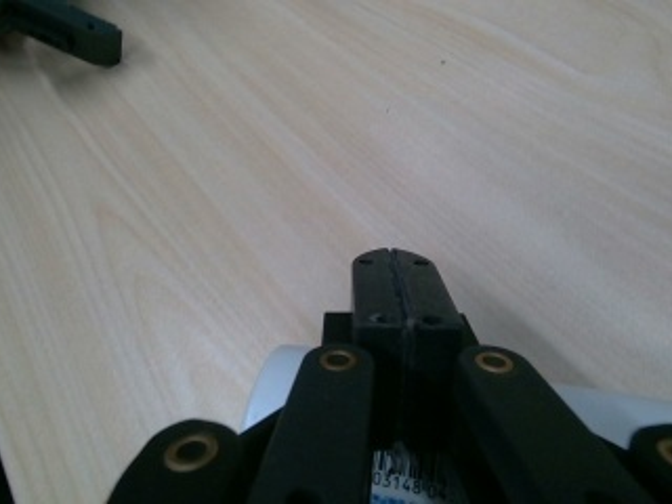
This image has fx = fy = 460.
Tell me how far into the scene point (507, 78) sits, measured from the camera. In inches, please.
6 in.
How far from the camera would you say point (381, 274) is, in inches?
4 in.
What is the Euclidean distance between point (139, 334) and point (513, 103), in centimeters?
15 cm.
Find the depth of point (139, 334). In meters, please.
0.16 m.
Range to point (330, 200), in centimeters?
16 cm.
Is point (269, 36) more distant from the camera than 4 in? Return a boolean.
True
